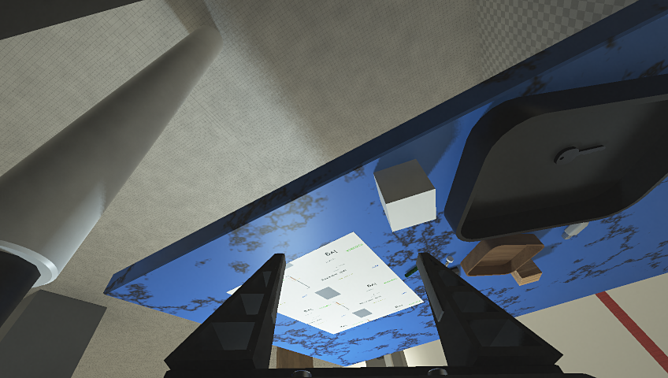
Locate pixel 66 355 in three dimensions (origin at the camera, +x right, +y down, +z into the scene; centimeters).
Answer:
(-178.2, 111.0, 163.6)

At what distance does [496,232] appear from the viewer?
29.2cm

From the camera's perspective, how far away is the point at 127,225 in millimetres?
1378

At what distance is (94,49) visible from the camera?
82.0cm

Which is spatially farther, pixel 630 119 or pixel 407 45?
pixel 407 45

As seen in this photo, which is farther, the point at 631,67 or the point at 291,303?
the point at 291,303

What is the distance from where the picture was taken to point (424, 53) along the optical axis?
97.2cm

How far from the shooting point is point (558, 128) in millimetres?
225

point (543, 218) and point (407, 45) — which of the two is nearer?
point (543, 218)

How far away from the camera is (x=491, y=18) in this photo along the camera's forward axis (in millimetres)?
845

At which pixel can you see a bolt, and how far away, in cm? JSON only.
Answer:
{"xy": [410, 272], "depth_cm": 37.6}

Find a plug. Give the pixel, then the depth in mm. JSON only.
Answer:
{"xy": [573, 230], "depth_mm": 348}

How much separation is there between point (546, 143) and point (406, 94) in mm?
927

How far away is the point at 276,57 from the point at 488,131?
0.903 metres

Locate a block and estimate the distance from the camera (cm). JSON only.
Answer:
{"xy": [406, 194], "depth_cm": 20.5}

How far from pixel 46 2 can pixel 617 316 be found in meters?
3.085

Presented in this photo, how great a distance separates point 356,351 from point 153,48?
1.158m

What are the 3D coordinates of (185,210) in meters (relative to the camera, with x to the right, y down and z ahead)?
(-0.824, 0.120, 1.362)

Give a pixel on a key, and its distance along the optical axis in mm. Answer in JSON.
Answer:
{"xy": [573, 153], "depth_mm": 245}

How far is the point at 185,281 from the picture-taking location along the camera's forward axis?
318 millimetres

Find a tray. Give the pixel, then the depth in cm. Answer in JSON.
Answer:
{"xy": [572, 187], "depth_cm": 28.9}

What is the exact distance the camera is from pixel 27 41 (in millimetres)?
783
